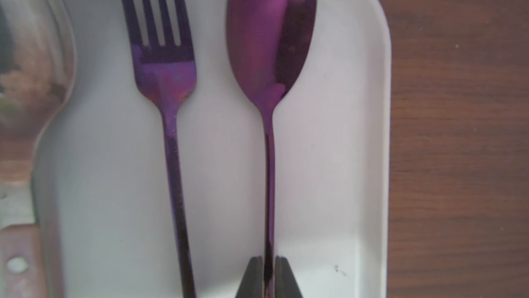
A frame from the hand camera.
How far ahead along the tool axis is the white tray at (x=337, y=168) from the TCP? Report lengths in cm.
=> 2.6 centimeters
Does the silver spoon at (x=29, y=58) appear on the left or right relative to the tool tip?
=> left
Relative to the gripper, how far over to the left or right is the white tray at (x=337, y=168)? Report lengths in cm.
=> right by 3.7 centimeters
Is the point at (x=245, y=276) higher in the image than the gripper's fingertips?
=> no
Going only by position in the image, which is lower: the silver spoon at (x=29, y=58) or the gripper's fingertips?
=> the gripper's fingertips
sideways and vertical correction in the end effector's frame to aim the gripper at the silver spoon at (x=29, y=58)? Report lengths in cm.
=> left by 7.9 centimeters / up by 8.1 centimeters
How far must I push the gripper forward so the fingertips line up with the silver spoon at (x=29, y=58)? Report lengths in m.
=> 0.011 meters
